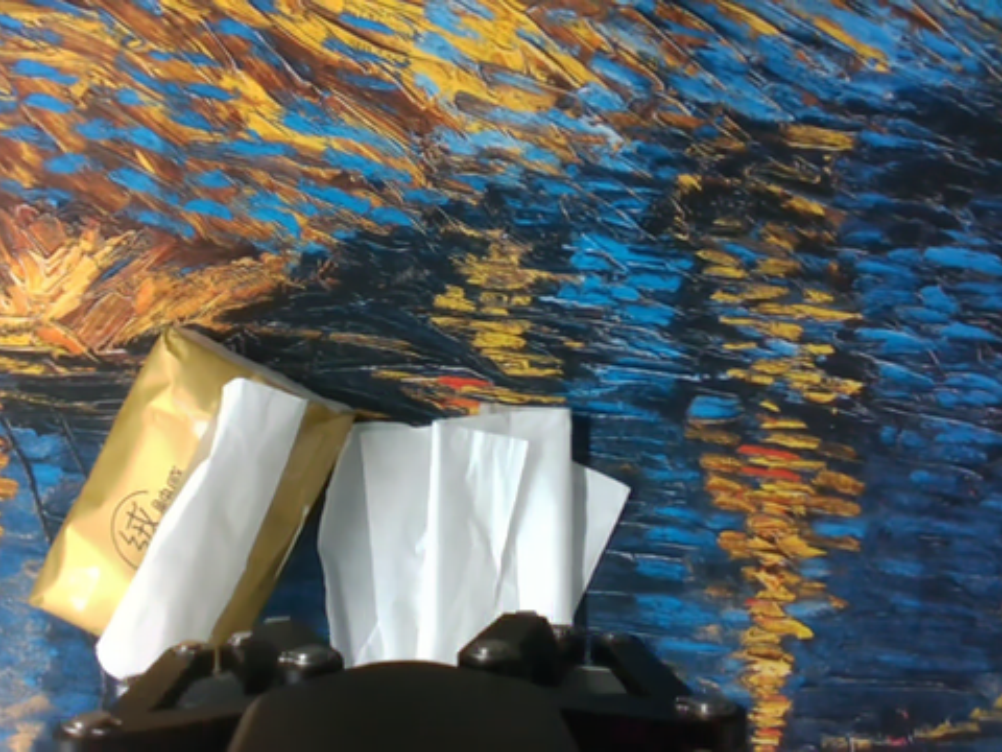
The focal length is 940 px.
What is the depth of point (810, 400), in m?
0.438
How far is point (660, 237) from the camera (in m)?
0.443
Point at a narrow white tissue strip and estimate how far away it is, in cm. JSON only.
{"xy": [182, 588], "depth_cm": 37.1}
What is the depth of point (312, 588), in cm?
44.1
